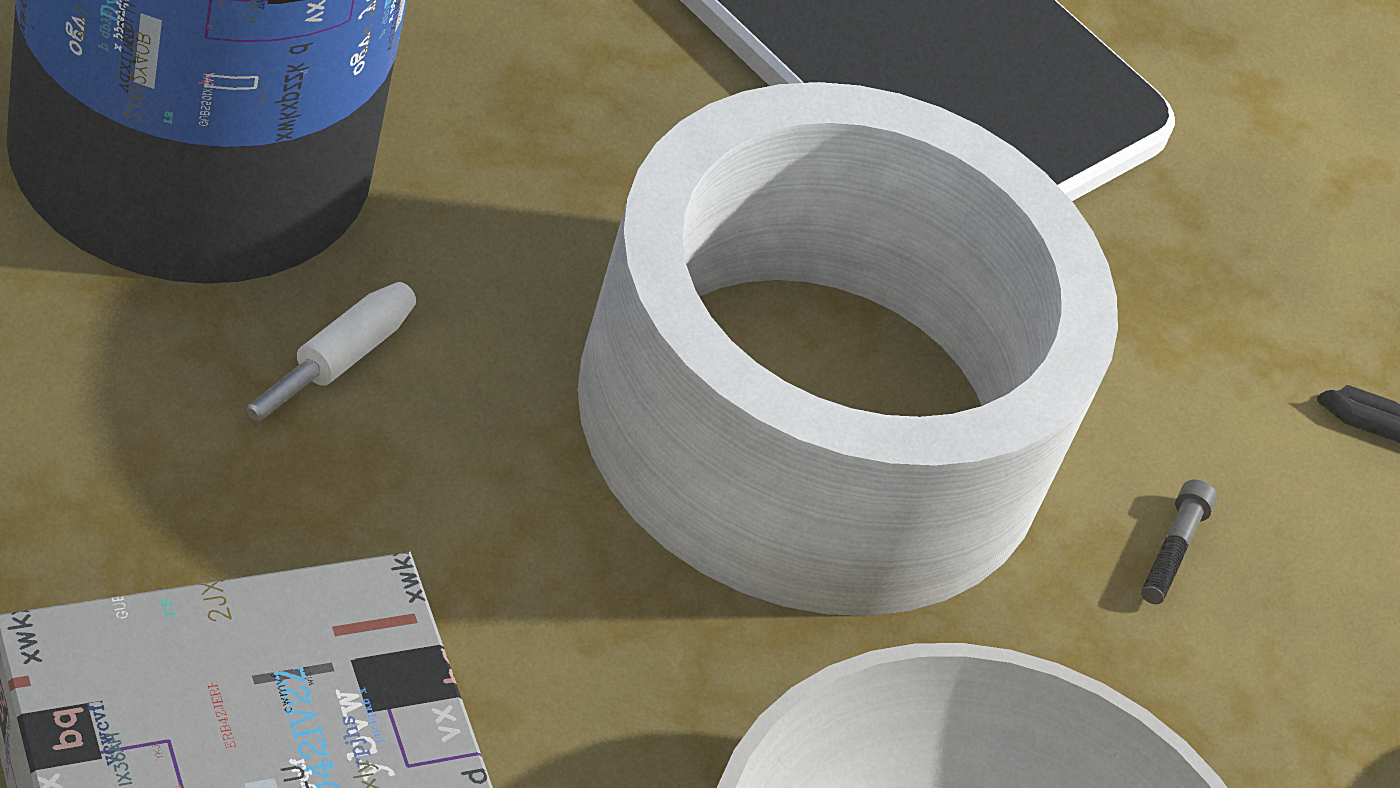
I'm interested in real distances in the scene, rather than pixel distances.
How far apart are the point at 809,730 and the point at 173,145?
166 mm

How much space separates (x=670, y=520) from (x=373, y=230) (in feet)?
0.313

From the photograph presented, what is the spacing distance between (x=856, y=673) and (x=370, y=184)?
0.162 meters

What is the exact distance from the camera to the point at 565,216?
64.8cm

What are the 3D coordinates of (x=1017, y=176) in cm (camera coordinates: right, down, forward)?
(6.4, -4.4, 61.5)

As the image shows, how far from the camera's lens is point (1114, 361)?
65.6 cm

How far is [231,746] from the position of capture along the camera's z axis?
51.5 centimetres

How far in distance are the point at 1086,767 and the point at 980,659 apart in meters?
0.029

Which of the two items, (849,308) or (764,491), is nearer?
(764,491)

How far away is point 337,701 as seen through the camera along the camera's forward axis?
0.525 meters

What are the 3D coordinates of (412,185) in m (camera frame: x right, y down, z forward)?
(-0.061, -0.044, 0.644)

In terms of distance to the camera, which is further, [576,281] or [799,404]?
[576,281]

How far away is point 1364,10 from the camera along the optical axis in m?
0.751

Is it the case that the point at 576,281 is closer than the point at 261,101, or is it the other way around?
the point at 261,101

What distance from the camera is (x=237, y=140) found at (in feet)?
1.915

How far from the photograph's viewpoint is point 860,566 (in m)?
0.583

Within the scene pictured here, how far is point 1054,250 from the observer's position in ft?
1.981
